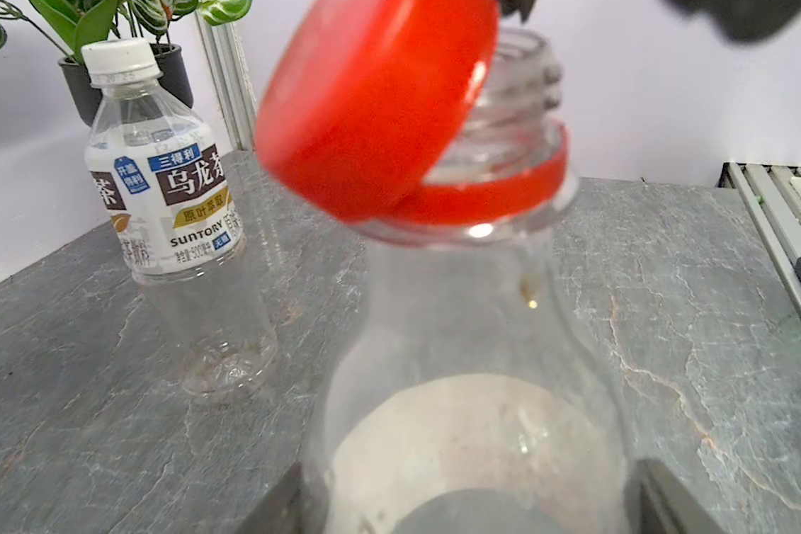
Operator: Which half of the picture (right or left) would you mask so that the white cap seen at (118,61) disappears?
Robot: Left
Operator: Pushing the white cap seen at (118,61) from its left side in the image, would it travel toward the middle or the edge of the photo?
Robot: The middle
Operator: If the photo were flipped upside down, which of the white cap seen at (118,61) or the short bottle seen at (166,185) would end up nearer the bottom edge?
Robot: The white cap
